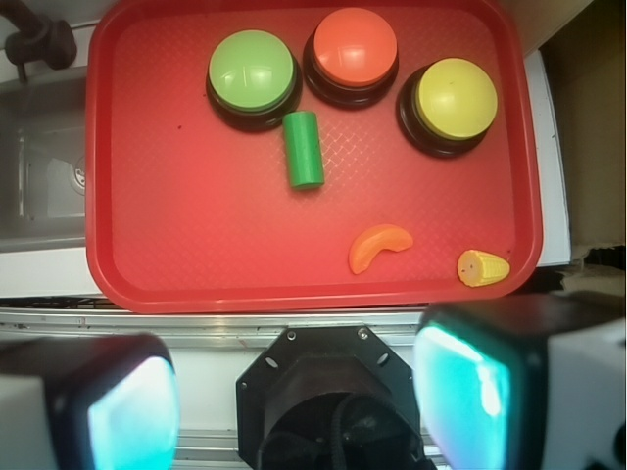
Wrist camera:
Query: Can you tell how far the red tray at (196, 235) is from the camera?
Result: 291 mm
Query: Estimate the distance between the camera and the small glossy orange crescent at (377, 247).
Result: 284 mm
Query: Quick one: depth of the yellow button at (456, 98)?
Result: 266 mm
Query: The green cylinder at (304, 149) — depth?
Result: 270 mm
Query: Not the pixel distance, the real one: how far is the red tray at (196, 235) from the green cylinder at (304, 149)?
Result: 122 mm
Query: What is the depth value of the pale green button at (252, 70)?
Result: 261 mm
Query: Checking: how far is pixel (581, 87) from my camera right now?
Result: 280 mm
